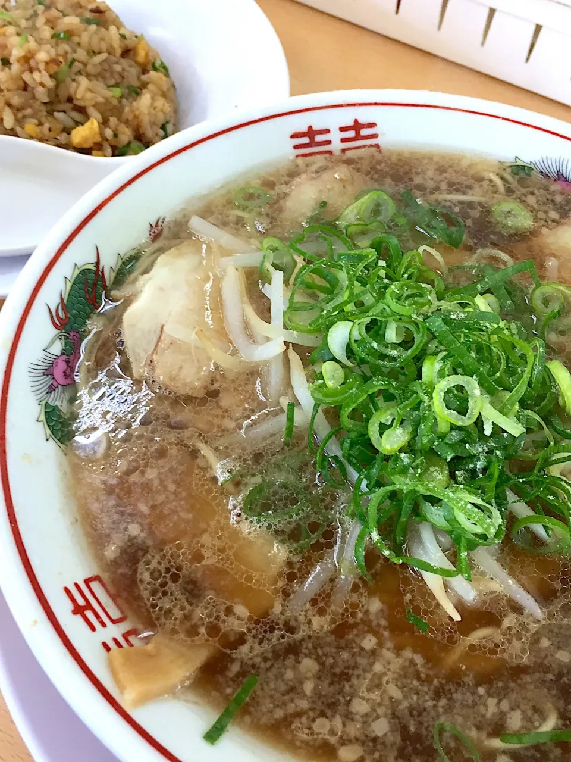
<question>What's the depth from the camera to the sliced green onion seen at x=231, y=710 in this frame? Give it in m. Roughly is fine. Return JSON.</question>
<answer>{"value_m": 0.24}</answer>
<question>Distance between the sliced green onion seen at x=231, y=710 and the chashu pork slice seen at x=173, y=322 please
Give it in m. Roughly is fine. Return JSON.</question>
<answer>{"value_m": 0.12}</answer>
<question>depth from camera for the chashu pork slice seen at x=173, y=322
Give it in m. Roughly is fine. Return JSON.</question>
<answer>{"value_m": 0.29}</answer>
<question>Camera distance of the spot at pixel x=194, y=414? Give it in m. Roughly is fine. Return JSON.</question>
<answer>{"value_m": 0.28}</answer>
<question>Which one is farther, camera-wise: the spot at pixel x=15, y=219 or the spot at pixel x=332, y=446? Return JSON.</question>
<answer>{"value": "spot at pixel x=15, y=219"}</answer>
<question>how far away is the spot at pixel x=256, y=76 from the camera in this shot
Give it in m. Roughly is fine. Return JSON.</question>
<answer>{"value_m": 0.38}</answer>
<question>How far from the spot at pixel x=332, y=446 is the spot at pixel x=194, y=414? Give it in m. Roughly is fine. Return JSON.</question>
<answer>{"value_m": 0.05}</answer>
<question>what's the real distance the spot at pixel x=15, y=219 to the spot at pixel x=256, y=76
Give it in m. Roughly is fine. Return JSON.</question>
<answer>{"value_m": 0.12}</answer>
